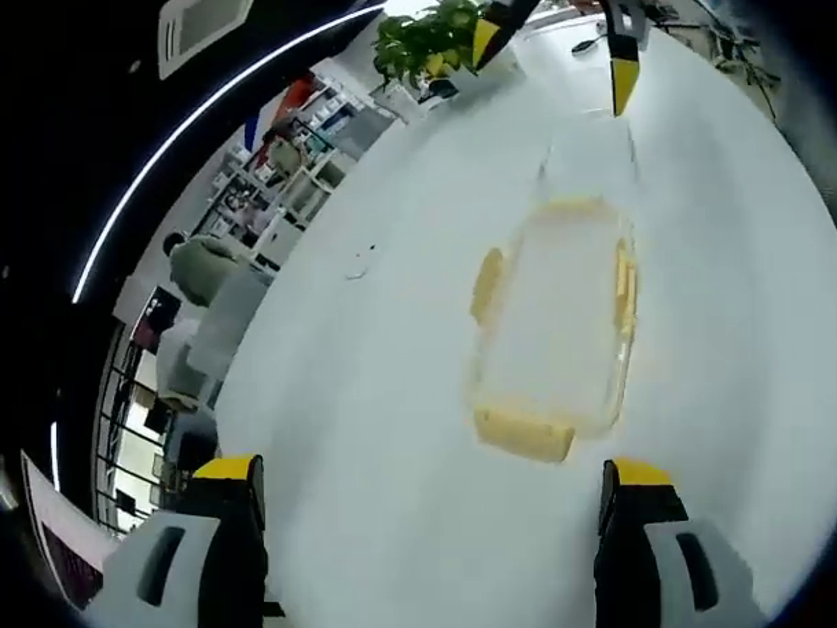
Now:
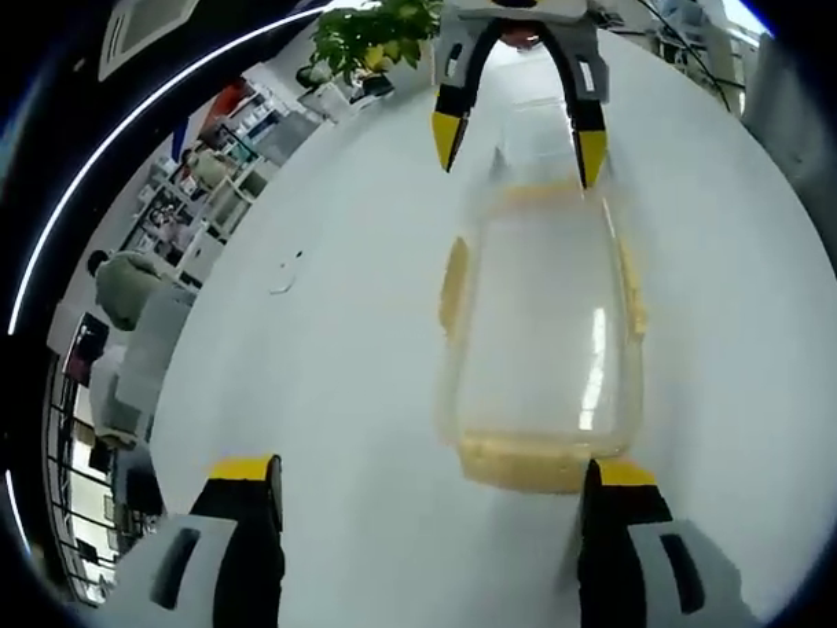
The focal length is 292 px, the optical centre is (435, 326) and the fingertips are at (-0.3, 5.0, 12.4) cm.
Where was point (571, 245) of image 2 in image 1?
[589, 256]
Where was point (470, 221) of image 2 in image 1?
[511, 233]
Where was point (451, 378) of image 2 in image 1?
[478, 359]
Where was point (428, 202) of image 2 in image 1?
[485, 207]
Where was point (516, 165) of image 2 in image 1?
[556, 181]
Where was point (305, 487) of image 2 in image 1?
[350, 457]
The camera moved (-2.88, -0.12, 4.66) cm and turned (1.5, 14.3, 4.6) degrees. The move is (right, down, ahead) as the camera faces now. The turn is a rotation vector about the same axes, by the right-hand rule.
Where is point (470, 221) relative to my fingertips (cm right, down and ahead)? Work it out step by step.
In image 1: (511, 233)
Lens distortion: too large to triangulate
Depth by eye: about 22.6 cm
Right of the camera: about 2.9 cm
Down from the camera: about -8.5 cm
Offset = (right, down, depth) - fingertips = (2.9, -8.5, 22.6) - (-0.3, 5.0, 12.4) = (3.2, -13.5, 10.2) cm
Between the fingers? no
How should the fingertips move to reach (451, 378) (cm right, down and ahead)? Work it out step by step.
In image 1: (478, 359)
Lens distortion: small
Without the rotation = (478, 359) rotated by (-1.5, -14.3, -4.6) degrees = (408, 366)
Disparity in x = 408 - 451 = -43 px
Pixels from centre = 408 - 435 = -27 px
Depth = (focal length * move right - pixels from centre * move ahead) / disparity = (292 * (-2.88) - (-27) * 4.66) / (-43) = (-840.96 - (-125.82)) / (-43) = -715.14 / (-43) = 16.6 cm
Right of the camera = (x - centre x) * depth / focal length = (451 - 435) * 16.6 / 292 = 0.9 cm
Down from the camera = (y - centre y) * depth / focal length = (378 - 326) * 16.6 / 292 = 3.0 cm
Offset = (right, down, depth) - fingertips = (0.9, 3.0, 16.6) - (-0.3, 5.0, 12.4) = (1.2, -2.0, 4.2) cm
Between the fingers? no
